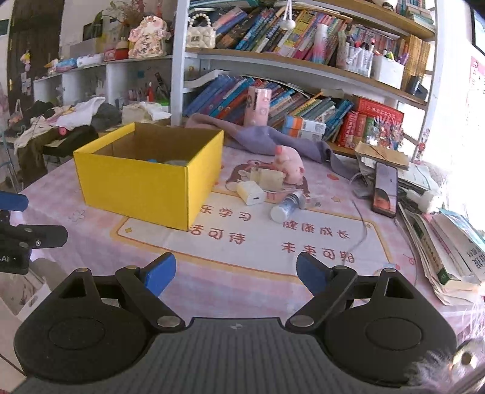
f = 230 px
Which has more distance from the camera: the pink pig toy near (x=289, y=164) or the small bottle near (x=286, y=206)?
the pink pig toy

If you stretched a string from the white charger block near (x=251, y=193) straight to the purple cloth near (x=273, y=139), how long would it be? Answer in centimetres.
about 32 cm

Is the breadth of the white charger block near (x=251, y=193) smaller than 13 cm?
yes

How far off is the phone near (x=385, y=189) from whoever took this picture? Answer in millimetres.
about 498 mm

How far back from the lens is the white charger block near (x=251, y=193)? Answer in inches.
about 18 in

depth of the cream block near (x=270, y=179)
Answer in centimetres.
about 50 cm

